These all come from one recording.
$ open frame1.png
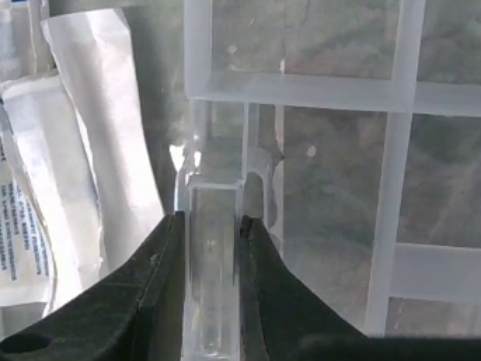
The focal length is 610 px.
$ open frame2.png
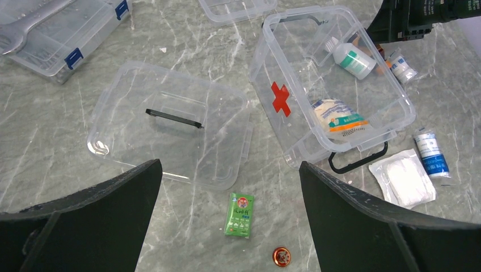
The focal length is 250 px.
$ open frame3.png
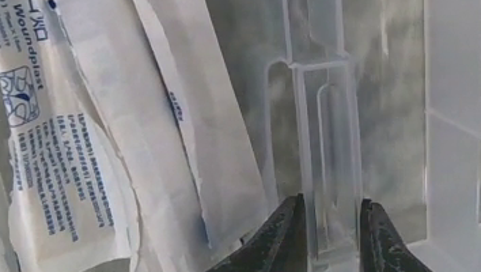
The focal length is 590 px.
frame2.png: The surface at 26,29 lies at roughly 33.7 cm from the camera.
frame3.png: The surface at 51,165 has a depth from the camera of 14.1 cm.
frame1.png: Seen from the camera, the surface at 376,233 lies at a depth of 16.8 cm.
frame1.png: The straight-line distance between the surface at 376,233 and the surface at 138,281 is 8.7 cm.
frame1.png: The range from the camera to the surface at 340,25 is 15.1 cm.
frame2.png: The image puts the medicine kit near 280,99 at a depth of 36.3 cm.
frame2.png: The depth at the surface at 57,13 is 36.3 cm.
